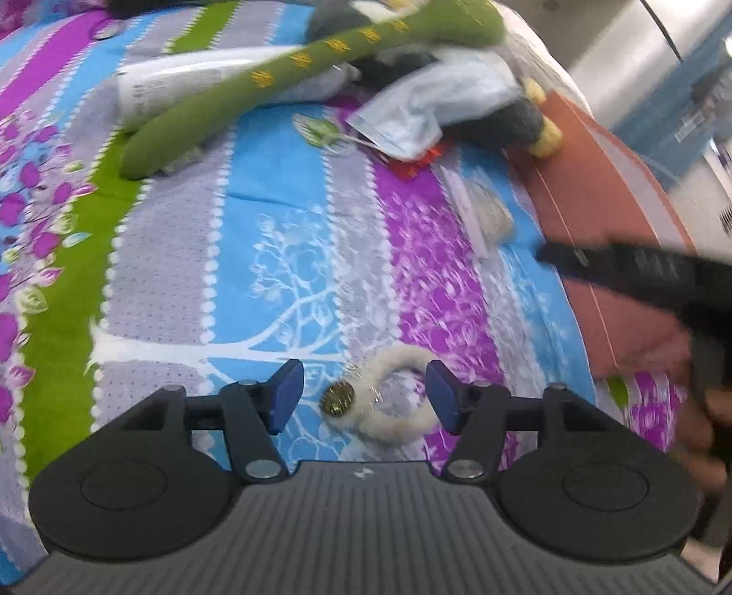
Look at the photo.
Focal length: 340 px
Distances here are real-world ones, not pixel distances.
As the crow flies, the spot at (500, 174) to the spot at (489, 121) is 89 millimeters.
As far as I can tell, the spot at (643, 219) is 234 millimeters from the camera.
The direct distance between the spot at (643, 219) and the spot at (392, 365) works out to 265 millimeters.
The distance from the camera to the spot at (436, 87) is 281 millimeters.
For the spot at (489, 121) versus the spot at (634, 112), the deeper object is the spot at (634, 112).
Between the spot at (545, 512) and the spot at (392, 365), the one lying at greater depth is the spot at (392, 365).
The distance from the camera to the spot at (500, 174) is 378 millimeters.
